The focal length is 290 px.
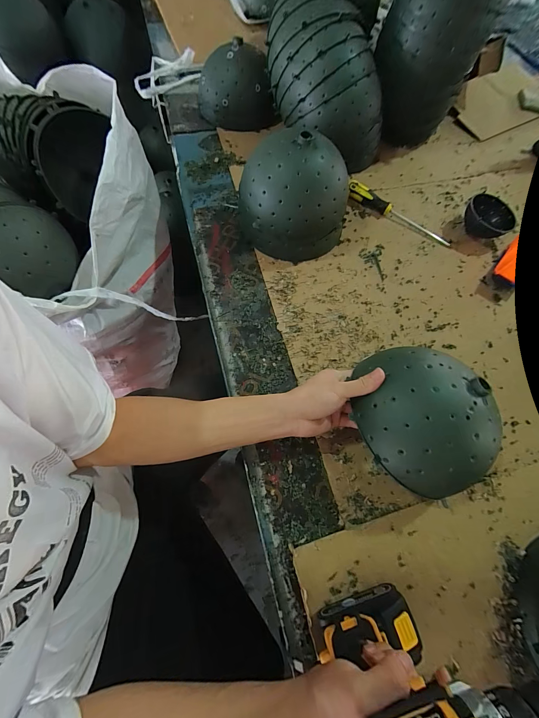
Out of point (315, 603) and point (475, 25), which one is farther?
point (475, 25)

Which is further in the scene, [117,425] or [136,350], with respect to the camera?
[136,350]

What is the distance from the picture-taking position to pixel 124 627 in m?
0.557

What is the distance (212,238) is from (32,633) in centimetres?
61.6

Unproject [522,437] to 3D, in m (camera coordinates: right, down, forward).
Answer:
(0.412, 0.128, 0.481)

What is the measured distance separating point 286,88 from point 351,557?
0.874 m

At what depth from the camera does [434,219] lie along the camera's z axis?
0.656 metres

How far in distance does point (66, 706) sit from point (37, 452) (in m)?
0.222

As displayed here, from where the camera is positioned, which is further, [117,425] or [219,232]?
[219,232]

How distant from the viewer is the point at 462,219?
0.653 metres

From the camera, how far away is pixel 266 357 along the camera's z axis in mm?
504

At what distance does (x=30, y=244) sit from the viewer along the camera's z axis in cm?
45.6

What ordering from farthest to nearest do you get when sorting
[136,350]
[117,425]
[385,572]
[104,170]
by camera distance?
1. [136,350]
2. [104,170]
3. [385,572]
4. [117,425]

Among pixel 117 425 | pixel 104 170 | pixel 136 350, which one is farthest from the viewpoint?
pixel 136 350

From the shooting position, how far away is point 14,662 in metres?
0.257

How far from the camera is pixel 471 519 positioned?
425 mm

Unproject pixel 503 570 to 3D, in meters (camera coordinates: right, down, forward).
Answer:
(0.323, 0.291, 0.409)

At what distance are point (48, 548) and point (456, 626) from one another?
488mm

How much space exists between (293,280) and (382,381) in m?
0.290

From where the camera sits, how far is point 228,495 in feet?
3.517

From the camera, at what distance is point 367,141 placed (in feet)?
2.092

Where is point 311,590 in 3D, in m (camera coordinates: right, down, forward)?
(0.054, 0.297, 0.377)

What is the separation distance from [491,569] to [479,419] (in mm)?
247
